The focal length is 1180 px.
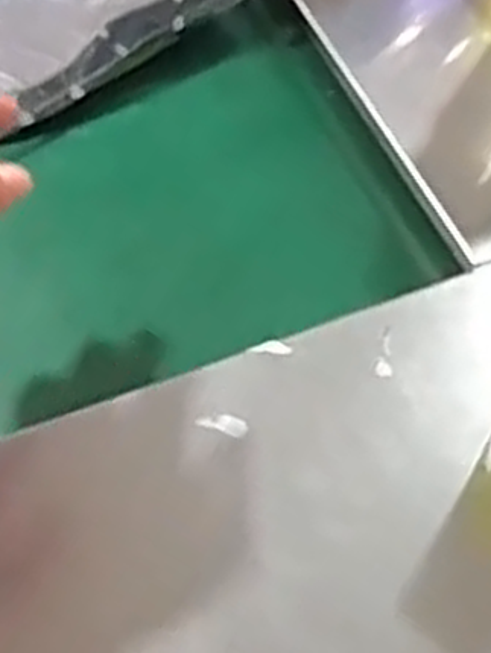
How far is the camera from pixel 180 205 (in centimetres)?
71.0

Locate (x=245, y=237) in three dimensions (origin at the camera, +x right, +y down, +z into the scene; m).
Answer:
(0.000, -0.054, 0.708)

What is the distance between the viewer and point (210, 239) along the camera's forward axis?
702mm

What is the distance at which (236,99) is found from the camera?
761mm

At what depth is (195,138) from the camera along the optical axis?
2.419 ft

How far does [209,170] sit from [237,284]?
84 millimetres

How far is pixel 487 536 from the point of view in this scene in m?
0.557

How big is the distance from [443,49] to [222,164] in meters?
0.358

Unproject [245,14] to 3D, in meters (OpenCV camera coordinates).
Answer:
(0.000, -0.223, 0.826)

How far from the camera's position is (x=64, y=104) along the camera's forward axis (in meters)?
0.737

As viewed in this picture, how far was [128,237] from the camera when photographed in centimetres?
69.0

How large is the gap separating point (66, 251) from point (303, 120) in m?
0.184

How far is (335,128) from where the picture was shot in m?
0.753

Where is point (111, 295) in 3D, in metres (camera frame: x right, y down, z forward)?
(-0.074, -0.018, 0.667)

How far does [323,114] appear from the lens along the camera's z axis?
75.8 centimetres

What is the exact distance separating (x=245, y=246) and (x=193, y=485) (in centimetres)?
17.5

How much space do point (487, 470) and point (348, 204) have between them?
212 millimetres

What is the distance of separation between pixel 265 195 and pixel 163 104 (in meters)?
0.093
